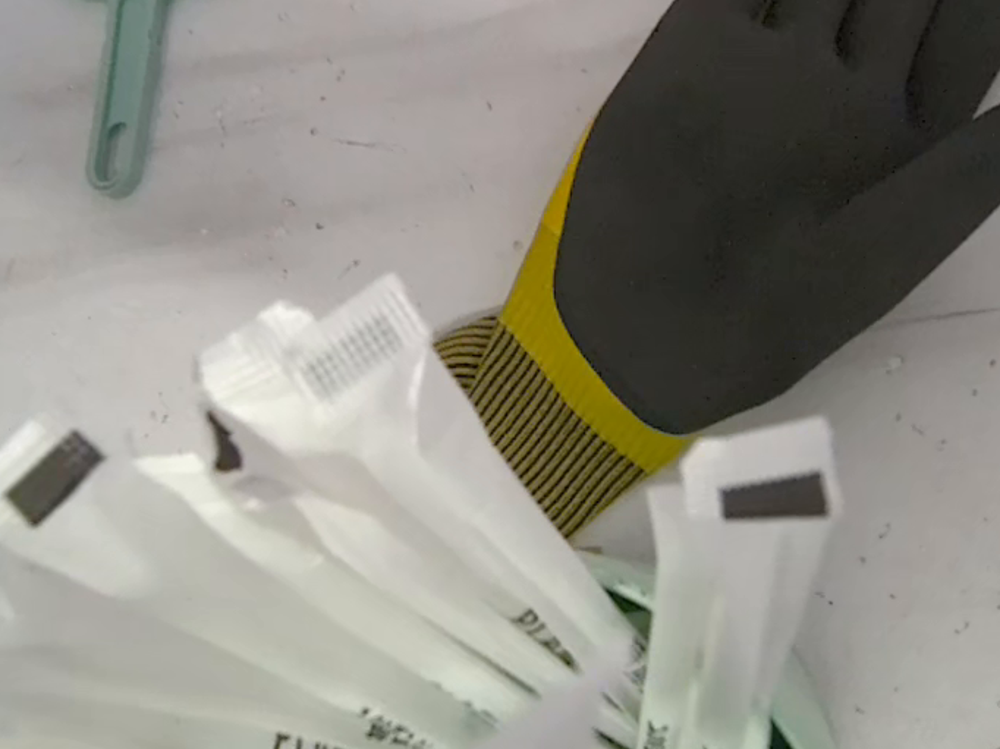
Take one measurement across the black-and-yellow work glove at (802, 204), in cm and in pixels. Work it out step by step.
Actual size ≈ 10.7 cm
Edge pixels: (644, 46), (899, 301)
Size in the image = √((899 − 644)² + (301 − 46)²) = 361 px
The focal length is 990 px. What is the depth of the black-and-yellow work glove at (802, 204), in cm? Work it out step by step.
Depth = focal length × actual size / size in the image = 990 × 10.7 / 361 = 29.3 cm
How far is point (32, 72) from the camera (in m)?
0.408
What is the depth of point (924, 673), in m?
0.272
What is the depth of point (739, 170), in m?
0.297
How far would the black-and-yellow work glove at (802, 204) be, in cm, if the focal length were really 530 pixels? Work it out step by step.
Depth = focal length × actual size / size in the image = 530 × 10.7 / 361 = 15.7 cm
